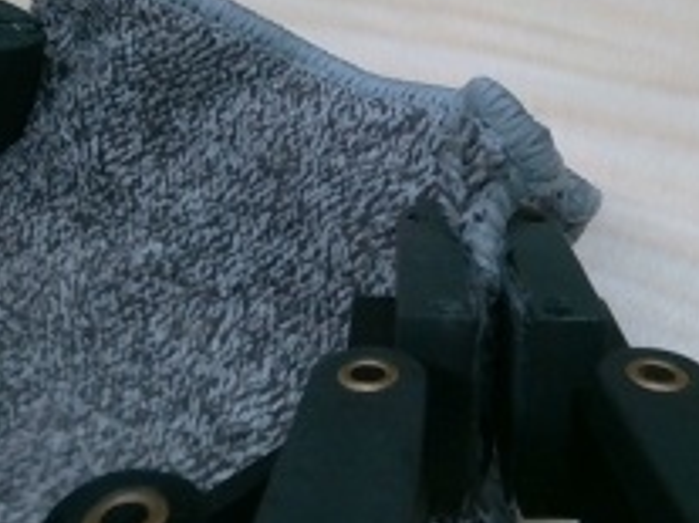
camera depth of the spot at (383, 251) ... 10.3 centimeters
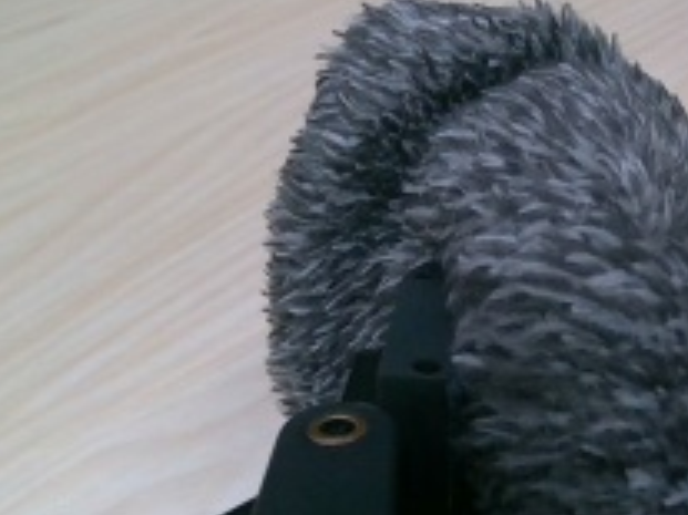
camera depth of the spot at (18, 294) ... 25.8 centimeters
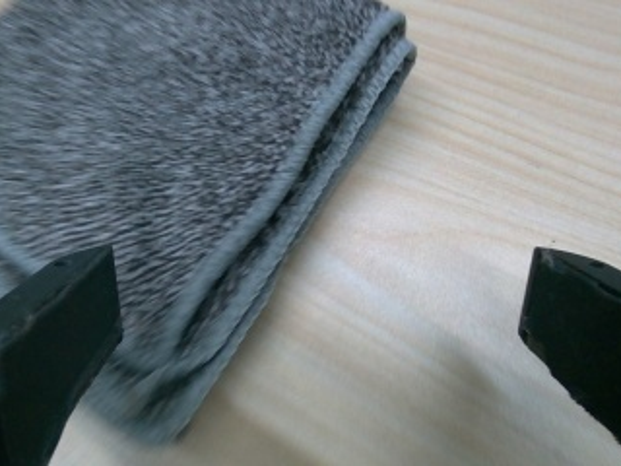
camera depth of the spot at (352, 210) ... 13.1 centimeters
